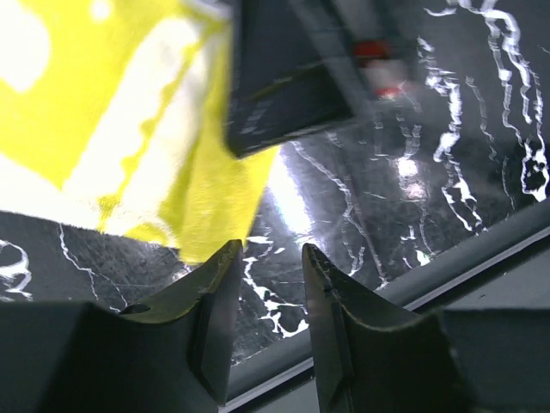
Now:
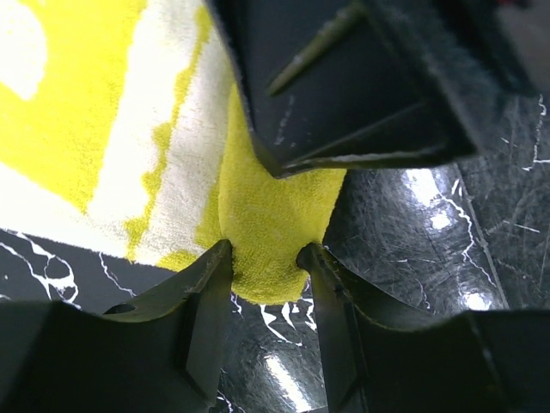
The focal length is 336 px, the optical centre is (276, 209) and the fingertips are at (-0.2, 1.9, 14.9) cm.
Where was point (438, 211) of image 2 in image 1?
[328, 186]
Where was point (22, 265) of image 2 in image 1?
out of view
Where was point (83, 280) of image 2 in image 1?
[38, 265]
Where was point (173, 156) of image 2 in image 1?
[153, 144]
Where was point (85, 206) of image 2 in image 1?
[62, 183]
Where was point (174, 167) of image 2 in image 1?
[152, 152]
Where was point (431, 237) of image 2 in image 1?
[324, 205]
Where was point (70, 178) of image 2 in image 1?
[51, 159]
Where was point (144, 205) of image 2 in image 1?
[120, 183]
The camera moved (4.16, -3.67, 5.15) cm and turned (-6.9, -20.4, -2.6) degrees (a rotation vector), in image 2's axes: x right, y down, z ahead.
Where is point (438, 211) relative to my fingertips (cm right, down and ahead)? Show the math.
Match in image 1: (328, 186)
Lens distortion: small
Without the rotation = (328, 186) rotated by (6.9, 20.4, 2.6) degrees = (468, 144)
Shift in y = 144 − 211 = -67 px
Pixels from centre = 144 − 209 = -65 px
Depth = (focal length × move down − pixels from centre × move ahead) ÷ shift = (336 × (-3.67) − (-65) × 5.15) ÷ (-67) = (-1233.12 − (-334.75)) ÷ (-67) = -898.37 ÷ (-67) = 13.4 cm
Right of the camera = (x − centre x) × depth ÷ focal length = (438 − 276) × 13.4 ÷ 336 = 6.5 cm
Down from the camera = (y − centre y) × depth ÷ focal length = (211 − 209) × 13.4 ÷ 336 = 0.1 cm
From the fingertips = (right, down, depth) − fingertips = (6.5, 0.1, 13.4) − (-0.2, 1.9, 14.9) = (6.7, -1.8, -1.5) cm
Between the fingers? no
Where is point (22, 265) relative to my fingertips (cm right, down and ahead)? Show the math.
Match in image 1: out of view, so can't triangulate
Estimated depth ≈ 18.4 cm
Right of the camera ≈ -14.1 cm
Down from the camera ≈ 3.1 cm
From the fingertips = (right, down, depth) − fingertips = (-14.1, 3.1, 18.4) − (-0.2, 1.9, 14.9) = (-13.9, 1.2, 3.5) cm
Between the fingers? no
